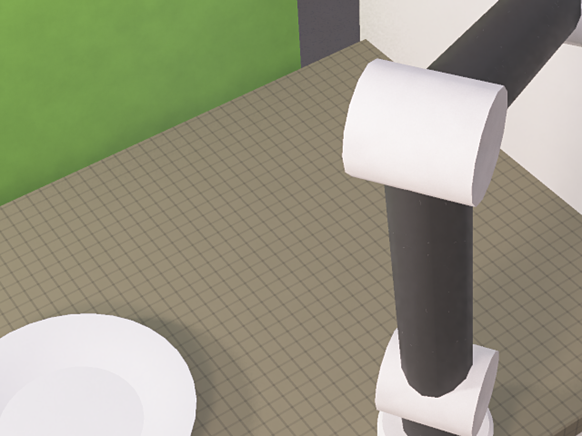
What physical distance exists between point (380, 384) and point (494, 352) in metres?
0.098

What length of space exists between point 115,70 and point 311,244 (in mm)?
442

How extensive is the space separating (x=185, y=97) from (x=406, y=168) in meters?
0.968

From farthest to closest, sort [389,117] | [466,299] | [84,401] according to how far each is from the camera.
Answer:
[84,401]
[466,299]
[389,117]

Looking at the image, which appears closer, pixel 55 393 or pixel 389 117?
pixel 389 117

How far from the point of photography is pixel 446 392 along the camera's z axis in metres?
1.021

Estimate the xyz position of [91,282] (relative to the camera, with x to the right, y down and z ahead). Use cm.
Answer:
(-20.5, 6.7, 129.2)

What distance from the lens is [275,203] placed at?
1.361 metres

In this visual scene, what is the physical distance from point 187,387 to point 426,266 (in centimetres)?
36.9

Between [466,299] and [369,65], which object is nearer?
[369,65]

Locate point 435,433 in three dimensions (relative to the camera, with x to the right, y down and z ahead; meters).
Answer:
(0.123, 0.184, 1.069)

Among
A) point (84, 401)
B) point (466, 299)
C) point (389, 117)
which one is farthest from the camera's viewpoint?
point (84, 401)

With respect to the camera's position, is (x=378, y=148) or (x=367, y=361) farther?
(x=367, y=361)

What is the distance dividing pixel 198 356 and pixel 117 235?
19.3cm

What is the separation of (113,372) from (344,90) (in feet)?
1.566

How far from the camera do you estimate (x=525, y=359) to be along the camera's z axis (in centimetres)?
119.3

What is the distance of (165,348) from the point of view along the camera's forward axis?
119.7cm

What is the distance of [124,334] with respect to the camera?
121.7cm

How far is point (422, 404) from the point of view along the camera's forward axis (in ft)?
3.389

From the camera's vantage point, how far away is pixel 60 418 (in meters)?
1.167

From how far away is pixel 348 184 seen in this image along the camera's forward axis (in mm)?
1375

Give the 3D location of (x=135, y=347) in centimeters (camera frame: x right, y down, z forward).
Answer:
(-14.9, 12.5, 120.9)

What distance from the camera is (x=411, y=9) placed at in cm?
143.7
